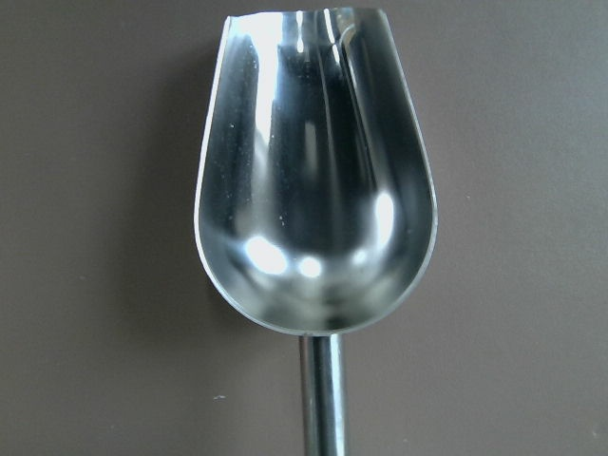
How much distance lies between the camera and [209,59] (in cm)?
21.0

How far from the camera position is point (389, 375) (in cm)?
22.0

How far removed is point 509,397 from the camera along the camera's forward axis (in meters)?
0.220

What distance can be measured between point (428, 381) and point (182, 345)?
0.410 feet

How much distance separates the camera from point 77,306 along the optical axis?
222 mm

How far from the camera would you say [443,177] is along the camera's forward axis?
0.696 feet

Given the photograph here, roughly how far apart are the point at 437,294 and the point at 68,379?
0.192 m

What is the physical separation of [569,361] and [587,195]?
0.083 meters

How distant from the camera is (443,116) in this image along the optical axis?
210 millimetres

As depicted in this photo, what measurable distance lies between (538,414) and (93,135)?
0.261 meters

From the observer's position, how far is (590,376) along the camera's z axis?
21.8cm

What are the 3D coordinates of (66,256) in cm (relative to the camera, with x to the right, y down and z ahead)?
(-11.9, 1.5, 22.0)

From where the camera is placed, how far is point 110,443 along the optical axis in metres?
0.227

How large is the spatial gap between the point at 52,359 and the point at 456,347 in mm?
205

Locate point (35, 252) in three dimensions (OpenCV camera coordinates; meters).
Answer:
(-0.135, 0.013, 0.220)

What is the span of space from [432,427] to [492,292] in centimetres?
7.5

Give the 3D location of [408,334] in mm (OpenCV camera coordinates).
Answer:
(51, 54, 219)

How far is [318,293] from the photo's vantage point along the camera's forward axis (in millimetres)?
190
